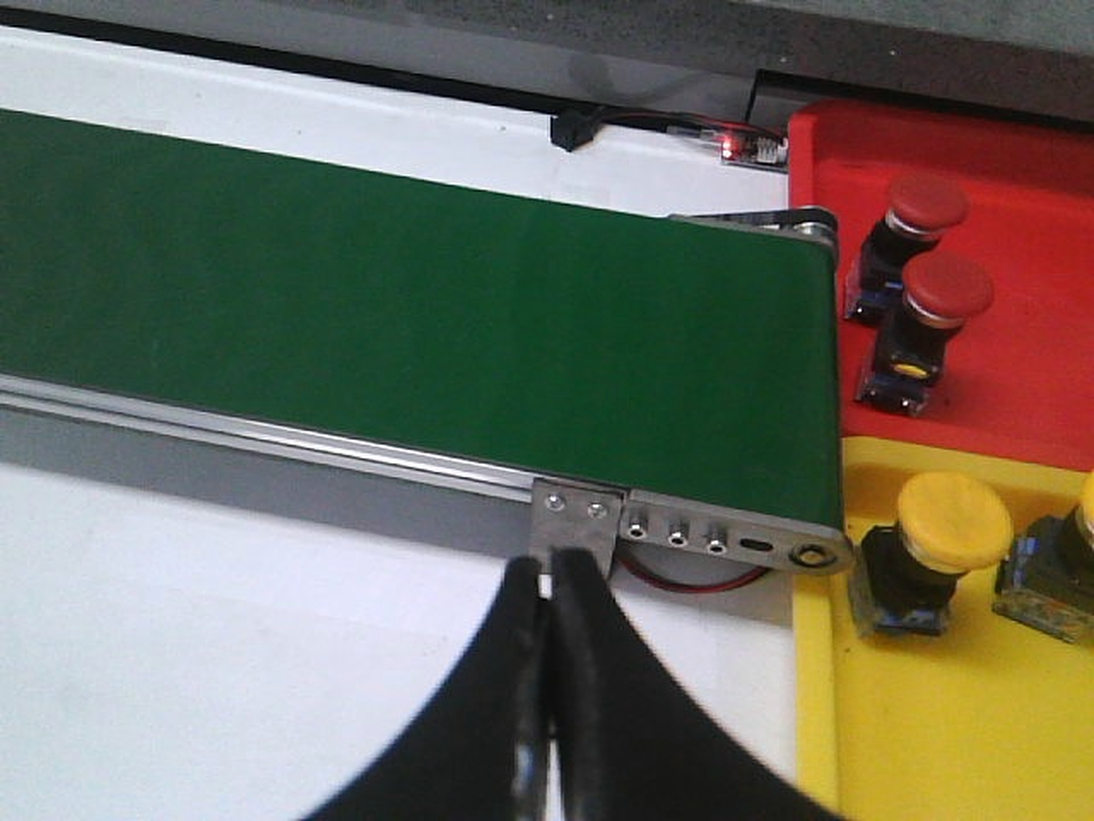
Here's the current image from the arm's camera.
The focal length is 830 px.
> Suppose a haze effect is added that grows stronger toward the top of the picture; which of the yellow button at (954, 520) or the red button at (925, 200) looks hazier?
the red button
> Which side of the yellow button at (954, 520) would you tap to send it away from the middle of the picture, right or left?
left
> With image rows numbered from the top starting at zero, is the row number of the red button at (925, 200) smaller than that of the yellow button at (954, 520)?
yes
